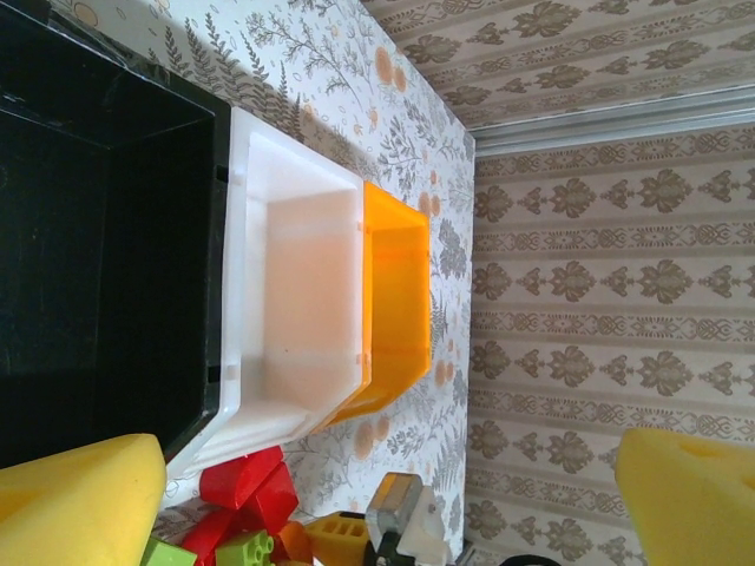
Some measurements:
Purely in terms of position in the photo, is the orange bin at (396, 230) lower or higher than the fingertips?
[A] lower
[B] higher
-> [B]
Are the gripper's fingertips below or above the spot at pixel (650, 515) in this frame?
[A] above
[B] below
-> [A]
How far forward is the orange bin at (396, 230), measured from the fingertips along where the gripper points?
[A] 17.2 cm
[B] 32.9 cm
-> [B]
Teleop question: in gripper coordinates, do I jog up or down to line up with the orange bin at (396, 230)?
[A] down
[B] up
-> [A]
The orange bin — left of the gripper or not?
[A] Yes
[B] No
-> [B]
